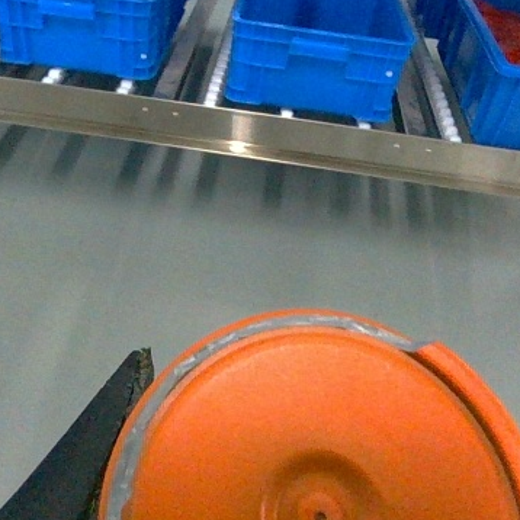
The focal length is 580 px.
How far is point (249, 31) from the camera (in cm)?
101.9
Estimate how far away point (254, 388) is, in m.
0.068
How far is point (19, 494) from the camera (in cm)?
6.6
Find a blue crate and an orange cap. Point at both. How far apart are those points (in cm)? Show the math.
Blue crate: pixel (327, 64), depth ≈ 104.4 cm
Orange cap: pixel (301, 427), depth ≈ 6.5 cm
Offset across the image ≈ 34.5 cm
Depth offset = 104.4 - 6.5 = 97.9 cm
Straight-line distance = sqrt(offset across the image^2 + depth offset^2) = sqrt(34.5^2 + 97.9^2) = 103.8 cm
